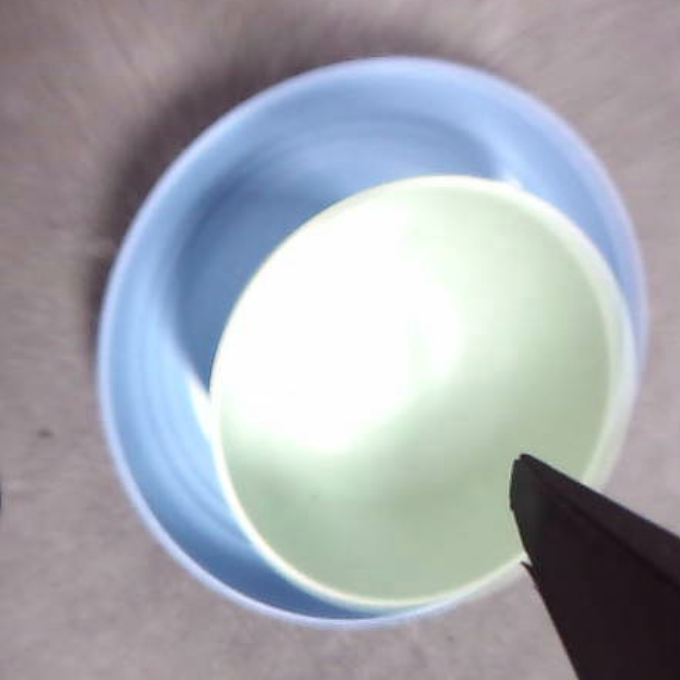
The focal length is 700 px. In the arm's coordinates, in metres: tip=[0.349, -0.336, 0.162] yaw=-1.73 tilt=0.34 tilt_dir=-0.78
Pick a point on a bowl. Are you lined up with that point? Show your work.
Bowl: at (417, 387)
Spot straight below the gripper: (189, 366)
Error right in the picture ≈ 0.089 m
Error up in the picture ≈ -0.012 m
Picture right, in the arm's axes = (cos(yaw), sin(yaw)) = (cos(-1.73), sin(-1.73)) = (-0.159, -0.987)
Picture up, in the arm's axes = (-sin(yaw), cos(yaw)) = (0.987, -0.159)
Move = error right × picture right + error up × picture up = 0.089 × (-0.159, -0.987) + (-0.012) × (0.987, -0.159) = (-0.026, -0.086) m
Goal = tip + move = (0.349, -0.336) + (-0.026, -0.086) = (0.323, -0.422) m
Distance to move = √((-0.026)² + (-0.086)²) = 0.090 m
Lined up (within 0.02 m)? 0.090 ≥ 0.02, so no
